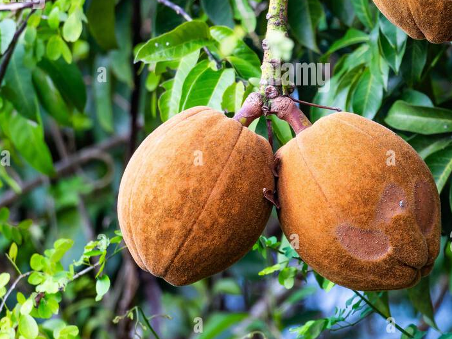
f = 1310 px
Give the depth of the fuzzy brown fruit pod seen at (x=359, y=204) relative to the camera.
1.049 m

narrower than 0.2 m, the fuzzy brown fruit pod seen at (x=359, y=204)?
Yes

